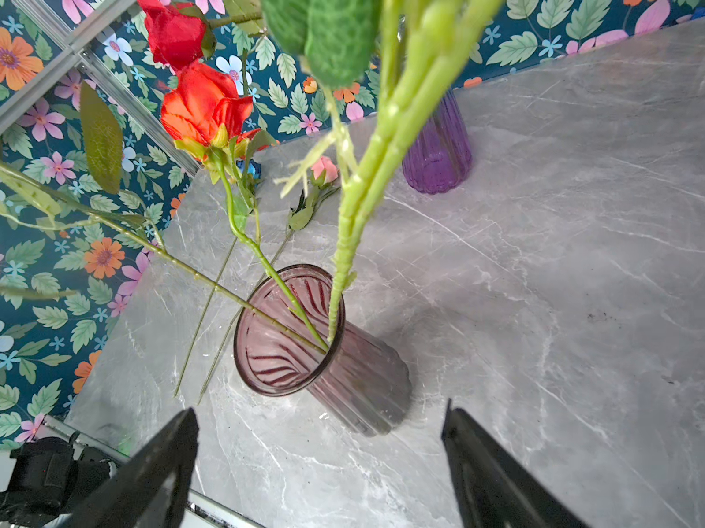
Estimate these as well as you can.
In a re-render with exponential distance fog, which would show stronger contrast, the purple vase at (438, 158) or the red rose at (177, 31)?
The red rose
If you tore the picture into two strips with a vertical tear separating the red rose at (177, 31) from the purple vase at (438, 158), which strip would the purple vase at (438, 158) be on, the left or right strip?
Right
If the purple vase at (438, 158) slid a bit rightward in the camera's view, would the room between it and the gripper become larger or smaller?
Larger
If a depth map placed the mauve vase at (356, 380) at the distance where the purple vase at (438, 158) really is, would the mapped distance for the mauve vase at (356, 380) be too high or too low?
Too high
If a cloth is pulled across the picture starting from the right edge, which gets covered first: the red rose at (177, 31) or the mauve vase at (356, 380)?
The mauve vase
